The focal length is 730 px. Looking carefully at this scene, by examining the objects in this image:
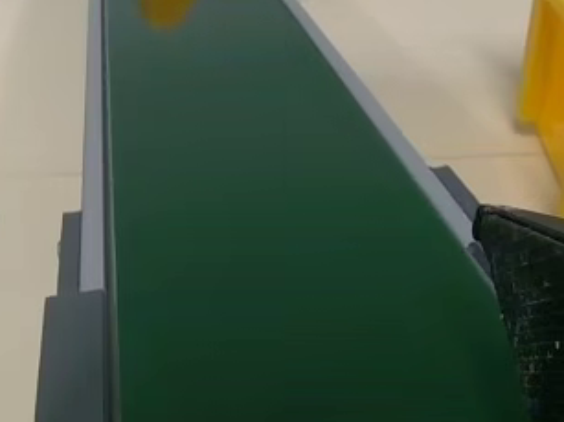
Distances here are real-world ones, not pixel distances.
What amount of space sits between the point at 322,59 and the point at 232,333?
14.7 cm

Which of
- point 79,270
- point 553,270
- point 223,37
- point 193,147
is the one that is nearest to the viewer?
point 553,270

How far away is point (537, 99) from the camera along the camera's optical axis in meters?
0.358

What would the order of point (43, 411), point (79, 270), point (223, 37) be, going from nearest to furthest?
point (43, 411)
point (79, 270)
point (223, 37)

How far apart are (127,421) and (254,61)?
6.43 inches

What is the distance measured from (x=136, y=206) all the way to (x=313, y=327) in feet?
0.191

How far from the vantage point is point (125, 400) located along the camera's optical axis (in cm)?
12.6

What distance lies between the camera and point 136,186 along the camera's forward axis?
18.7 centimetres

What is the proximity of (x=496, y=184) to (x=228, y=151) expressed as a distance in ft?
0.560

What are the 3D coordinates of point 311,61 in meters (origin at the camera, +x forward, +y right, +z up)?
(0.261, 0.010, 0.053)

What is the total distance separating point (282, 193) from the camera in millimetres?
185

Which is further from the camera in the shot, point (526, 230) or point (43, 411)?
point (43, 411)

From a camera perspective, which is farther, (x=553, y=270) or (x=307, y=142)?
(x=307, y=142)

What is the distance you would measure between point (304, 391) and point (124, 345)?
35mm

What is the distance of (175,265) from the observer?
0.159m

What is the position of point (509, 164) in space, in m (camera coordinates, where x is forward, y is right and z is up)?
(0.350, 0.102, 0.022)

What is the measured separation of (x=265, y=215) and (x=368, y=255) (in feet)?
0.088

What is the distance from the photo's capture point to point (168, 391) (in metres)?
0.128

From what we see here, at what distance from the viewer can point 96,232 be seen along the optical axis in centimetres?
16.8

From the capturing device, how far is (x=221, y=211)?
0.581ft

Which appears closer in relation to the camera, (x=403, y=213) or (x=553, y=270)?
(x=553, y=270)

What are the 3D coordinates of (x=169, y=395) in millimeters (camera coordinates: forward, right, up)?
(128, -20, -32)

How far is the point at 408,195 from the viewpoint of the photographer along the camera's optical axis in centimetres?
18.7
